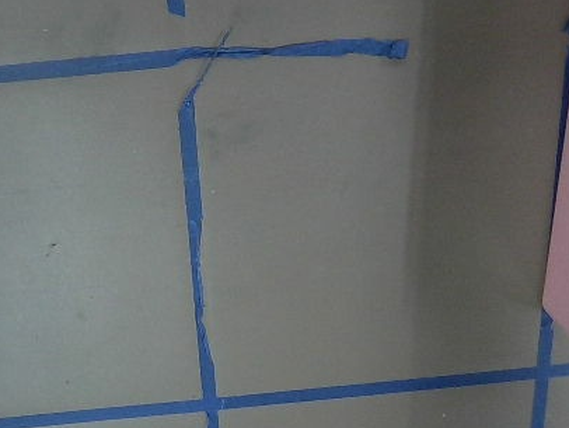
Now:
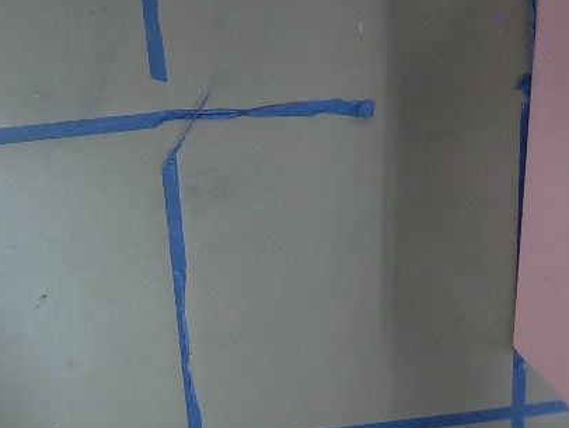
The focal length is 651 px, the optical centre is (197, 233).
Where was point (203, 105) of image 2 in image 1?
[224, 43]
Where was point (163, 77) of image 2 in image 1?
[181, 11]
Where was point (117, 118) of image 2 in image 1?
[130, 55]
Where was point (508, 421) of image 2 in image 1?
[531, 382]
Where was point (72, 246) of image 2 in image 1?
[82, 192]
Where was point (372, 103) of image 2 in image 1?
[405, 43]
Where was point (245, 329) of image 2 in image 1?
[263, 282]
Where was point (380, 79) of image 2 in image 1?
[415, 16]
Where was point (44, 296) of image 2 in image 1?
[53, 244]
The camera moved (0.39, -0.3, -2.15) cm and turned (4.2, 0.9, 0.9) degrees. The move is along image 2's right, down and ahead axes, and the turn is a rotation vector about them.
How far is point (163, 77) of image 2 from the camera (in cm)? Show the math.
Same point in image 1: (181, 11)
Lens distortion: small
Corrected for the turn = (181, 11) rotated by (-4.2, -0.9, -0.9) degrees = (168, 63)
Parallax in y = 63 - 77 = -14 px
Pixels from centre = 63 - 233 = -170 px
Depth = (focal length * move down - pixels from centre * move ahead) / parallax = (651 * (-0.3) - (-170) * (-2.15)) / (-14) = (-195.3 - 365.5) / (-14) = -560.8 / (-14) = 40.1 cm
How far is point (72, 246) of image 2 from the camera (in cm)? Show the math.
Same point in image 1: (82, 192)
Lens distortion: small
Corrected for the turn = (82, 192) rotated by (-4.2, -0.9, -0.9) degrees = (71, 242)
Parallax in y = 242 - 246 = -4 px, too small to triangulate
Depth by eye: about 42.9 cm
